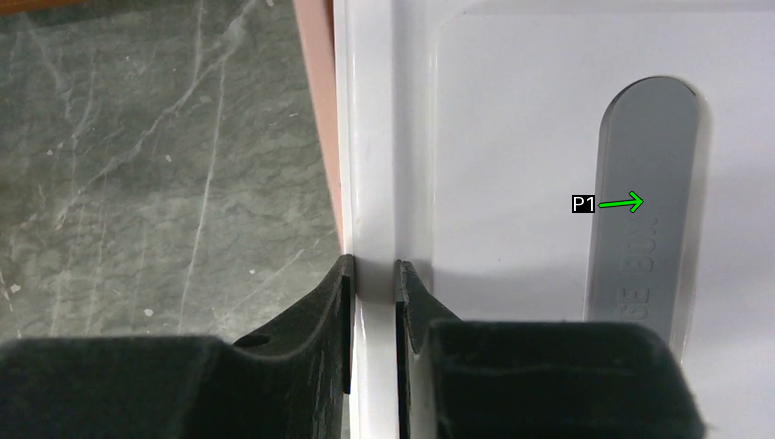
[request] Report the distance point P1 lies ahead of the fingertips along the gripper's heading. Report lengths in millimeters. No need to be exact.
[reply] 22 millimeters.
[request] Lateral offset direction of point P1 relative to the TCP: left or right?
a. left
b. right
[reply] b
